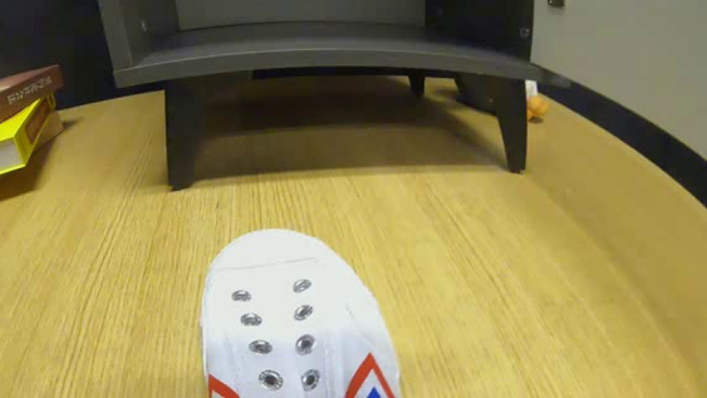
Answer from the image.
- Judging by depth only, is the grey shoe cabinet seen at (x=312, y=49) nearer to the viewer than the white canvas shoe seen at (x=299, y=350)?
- no
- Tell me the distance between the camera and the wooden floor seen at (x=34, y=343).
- about 17.6 cm
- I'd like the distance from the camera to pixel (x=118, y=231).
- about 28.1 cm
